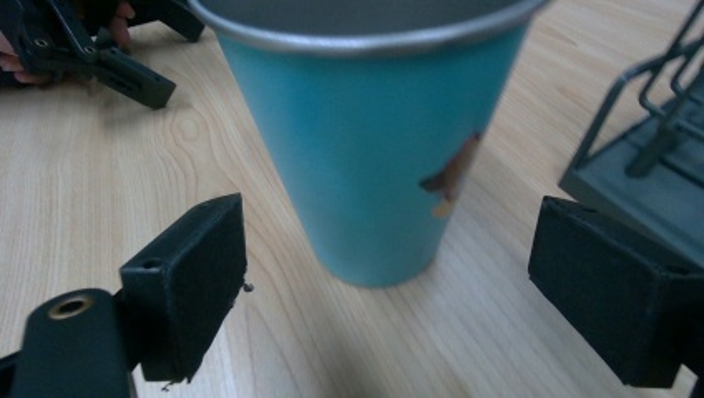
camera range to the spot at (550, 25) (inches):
11.4
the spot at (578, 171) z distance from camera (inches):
6.6
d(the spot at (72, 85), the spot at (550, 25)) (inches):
14.8
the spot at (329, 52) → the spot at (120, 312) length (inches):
2.3
